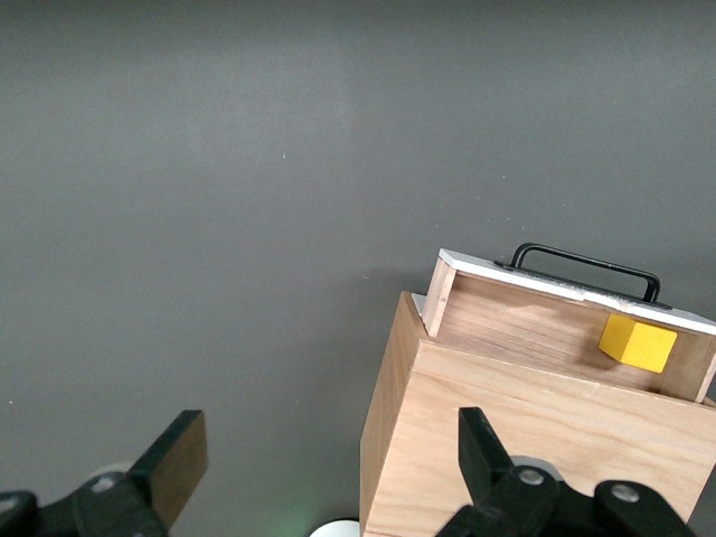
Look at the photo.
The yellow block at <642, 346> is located 0.431 metres from the end effector's fingertips.
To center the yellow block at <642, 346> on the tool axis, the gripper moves 0.311 metres to the right and 0.042 metres down.
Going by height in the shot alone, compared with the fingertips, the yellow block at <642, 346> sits higher.
